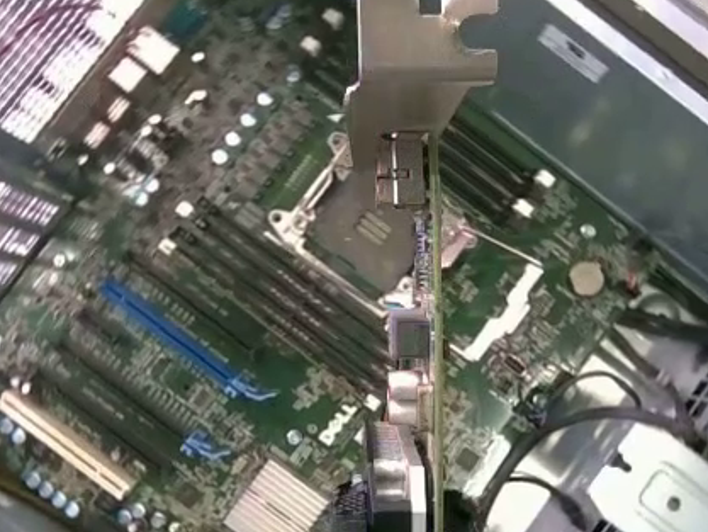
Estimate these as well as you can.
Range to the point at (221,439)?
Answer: approximately 15in
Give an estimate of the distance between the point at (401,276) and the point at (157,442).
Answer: approximately 7in
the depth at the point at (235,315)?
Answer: approximately 15in
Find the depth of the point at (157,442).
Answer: approximately 15in
